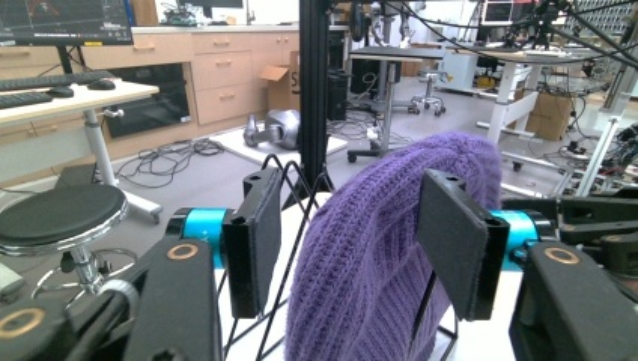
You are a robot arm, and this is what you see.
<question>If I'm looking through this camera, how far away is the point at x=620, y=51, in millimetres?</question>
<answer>1296</answer>
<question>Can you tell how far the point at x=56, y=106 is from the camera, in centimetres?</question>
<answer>110</answer>
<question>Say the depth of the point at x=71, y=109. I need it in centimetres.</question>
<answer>113</answer>
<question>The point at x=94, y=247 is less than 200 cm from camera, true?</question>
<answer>yes</answer>
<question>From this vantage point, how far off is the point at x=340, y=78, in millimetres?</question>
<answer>3145</answer>
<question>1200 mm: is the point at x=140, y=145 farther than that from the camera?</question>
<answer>yes</answer>
